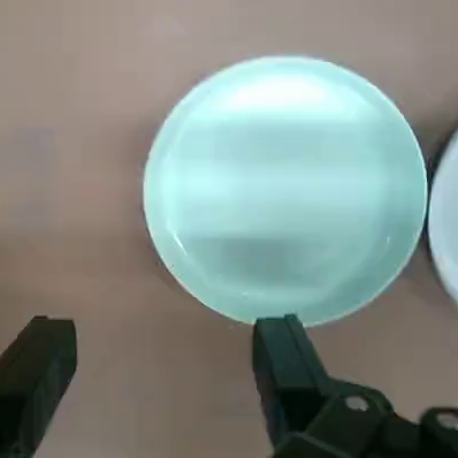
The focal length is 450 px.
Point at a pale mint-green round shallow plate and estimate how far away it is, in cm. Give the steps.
Position in the image: (285, 184)
Opposite edges: (144, 182), (425, 197)
Size in the image = sqrt((425 - 144)^2 + (197 - 182)^2) = 281 px
Real size ≈ 18.8 cm
Distance from the camera = focal length * real size / size in the image = 450 * 18.8 / 281 = 30.1 cm
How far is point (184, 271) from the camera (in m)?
0.324
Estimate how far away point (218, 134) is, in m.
0.309
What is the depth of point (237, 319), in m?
0.321
